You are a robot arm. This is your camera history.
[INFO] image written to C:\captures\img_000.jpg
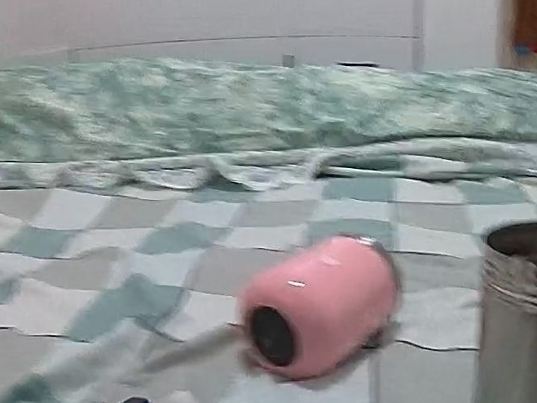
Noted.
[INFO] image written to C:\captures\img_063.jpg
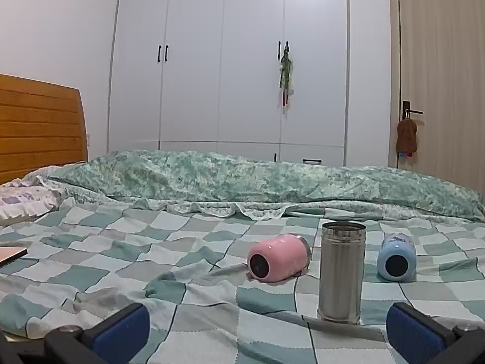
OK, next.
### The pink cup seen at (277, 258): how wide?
Around 0.080 metres

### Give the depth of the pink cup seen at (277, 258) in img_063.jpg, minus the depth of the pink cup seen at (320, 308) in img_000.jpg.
0.269 metres

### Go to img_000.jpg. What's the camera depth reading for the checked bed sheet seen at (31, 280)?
Around 0.564 metres

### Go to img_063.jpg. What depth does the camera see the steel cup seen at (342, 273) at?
Around 0.501 metres

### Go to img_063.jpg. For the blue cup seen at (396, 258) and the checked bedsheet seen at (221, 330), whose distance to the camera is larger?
The blue cup

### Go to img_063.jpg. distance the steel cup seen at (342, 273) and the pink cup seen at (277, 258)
Around 0.182 metres

